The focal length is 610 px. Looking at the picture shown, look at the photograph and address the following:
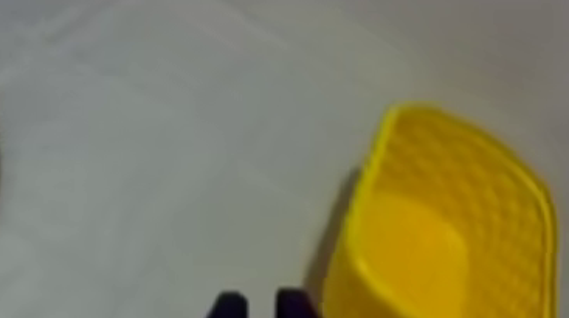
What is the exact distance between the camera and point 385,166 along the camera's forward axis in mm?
537

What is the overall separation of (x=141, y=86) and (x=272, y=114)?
12.5cm

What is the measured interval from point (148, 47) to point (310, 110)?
0.171 m

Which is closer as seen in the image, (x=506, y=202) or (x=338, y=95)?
(x=506, y=202)

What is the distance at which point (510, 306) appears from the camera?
1.482 ft

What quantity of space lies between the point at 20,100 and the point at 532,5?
49.1cm

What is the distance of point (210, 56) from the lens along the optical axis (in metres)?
0.592

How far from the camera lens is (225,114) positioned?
0.551 meters

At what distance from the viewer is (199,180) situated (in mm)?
494

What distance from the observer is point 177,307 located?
1.365ft

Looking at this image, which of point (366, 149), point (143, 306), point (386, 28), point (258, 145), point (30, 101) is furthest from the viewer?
point (386, 28)

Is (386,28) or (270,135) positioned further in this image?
(386,28)

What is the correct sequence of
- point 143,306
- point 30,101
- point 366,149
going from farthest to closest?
point 366,149
point 30,101
point 143,306

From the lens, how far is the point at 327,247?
19.54 inches

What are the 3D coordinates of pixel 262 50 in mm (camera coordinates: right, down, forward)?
(-23, -114, 628)

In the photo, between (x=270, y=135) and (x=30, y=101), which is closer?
(x=30, y=101)

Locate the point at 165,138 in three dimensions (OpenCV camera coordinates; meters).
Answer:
(-0.101, -0.018, 0.508)

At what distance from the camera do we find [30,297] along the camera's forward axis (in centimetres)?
38.0

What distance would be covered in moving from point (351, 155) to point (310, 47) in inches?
5.88

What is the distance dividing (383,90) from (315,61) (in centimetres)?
8.1

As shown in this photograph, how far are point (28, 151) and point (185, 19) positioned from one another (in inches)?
9.35

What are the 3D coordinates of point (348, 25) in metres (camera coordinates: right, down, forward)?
(0.069, -0.146, 0.648)

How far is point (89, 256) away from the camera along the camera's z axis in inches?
16.37
